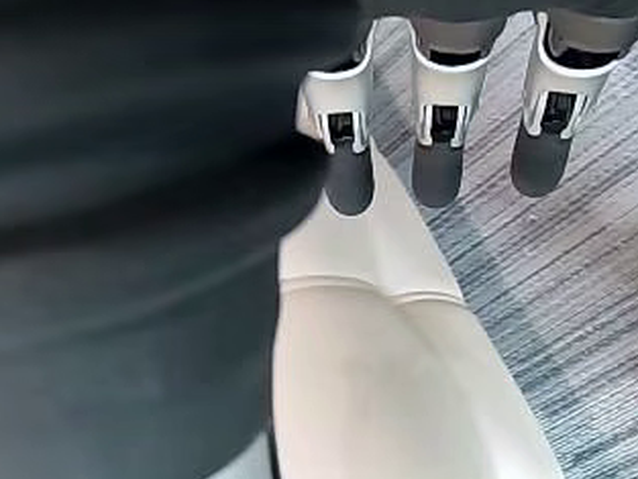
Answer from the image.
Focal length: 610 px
estimated depth of point column 418, row 410: 14.9 inches
farthest of point column 286, row 302 and point column 180, row 223: point column 286, row 302
point column 500, row 9 depth from viewpoint: 3.5 inches
distance camera to point column 496, row 274: 24.1 inches
true distance point column 496, row 274 to point column 418, row 410: 10.8 inches
